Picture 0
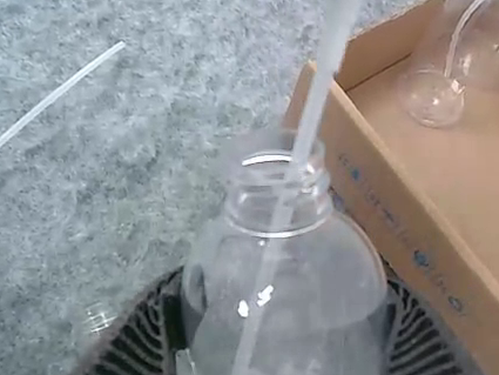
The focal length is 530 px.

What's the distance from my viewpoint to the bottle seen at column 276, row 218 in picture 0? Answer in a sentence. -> The depth is 11.3 centimeters.
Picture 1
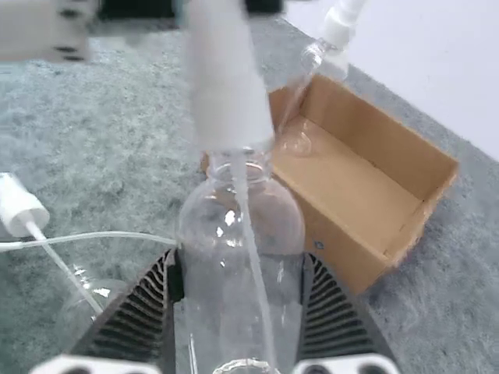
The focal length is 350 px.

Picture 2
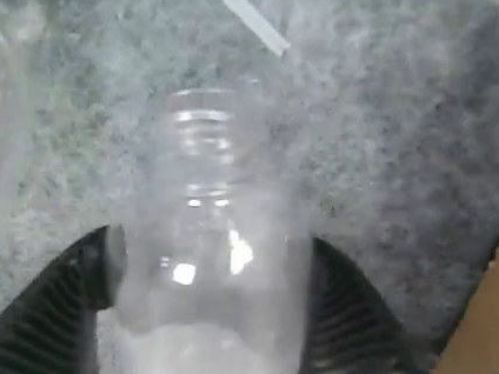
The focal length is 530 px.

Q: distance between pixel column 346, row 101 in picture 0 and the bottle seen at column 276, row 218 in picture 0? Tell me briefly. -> Around 11.8 centimeters, point to point.
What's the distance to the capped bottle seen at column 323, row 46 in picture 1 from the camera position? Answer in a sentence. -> It's about 31.3 centimeters away.
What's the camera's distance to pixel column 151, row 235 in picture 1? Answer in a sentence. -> Its depth is about 27.3 centimeters.
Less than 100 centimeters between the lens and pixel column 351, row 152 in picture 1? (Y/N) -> Y
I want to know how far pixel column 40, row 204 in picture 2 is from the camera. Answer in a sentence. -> The camera is 12.8 centimeters from pixel column 40, row 204 in picture 2.
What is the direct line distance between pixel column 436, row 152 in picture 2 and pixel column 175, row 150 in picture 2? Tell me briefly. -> About 5.8 centimeters, straight-line.
